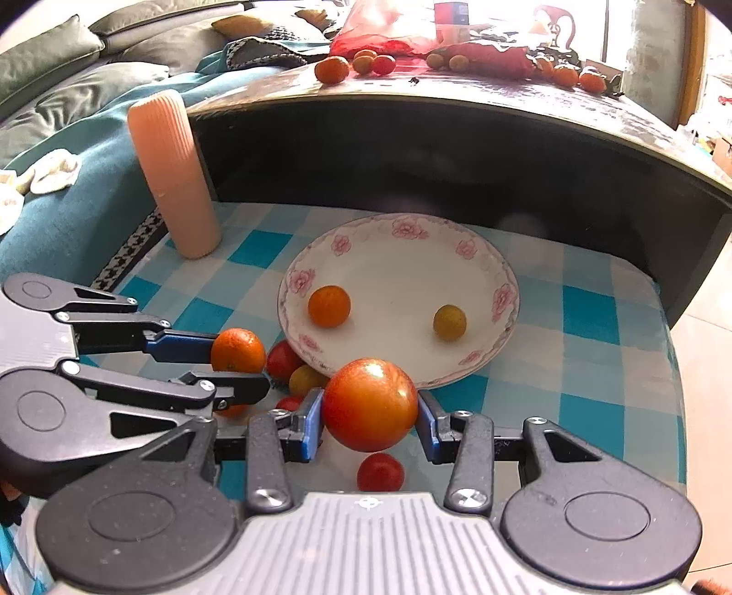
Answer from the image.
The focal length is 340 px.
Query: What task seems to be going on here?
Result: Sorting produce with grippers
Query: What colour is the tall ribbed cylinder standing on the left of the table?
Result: Peach pink
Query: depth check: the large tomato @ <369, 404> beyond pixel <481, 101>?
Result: No.
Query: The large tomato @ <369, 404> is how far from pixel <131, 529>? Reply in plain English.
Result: It comes to 8.9 cm.
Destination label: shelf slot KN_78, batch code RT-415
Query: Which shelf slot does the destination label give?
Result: KN_78
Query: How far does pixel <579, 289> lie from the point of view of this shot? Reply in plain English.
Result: About 26.8 cm from the camera.
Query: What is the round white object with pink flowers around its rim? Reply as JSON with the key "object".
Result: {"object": "plate"}
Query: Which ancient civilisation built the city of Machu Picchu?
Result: The Inca civilisation built Machu Picchu.
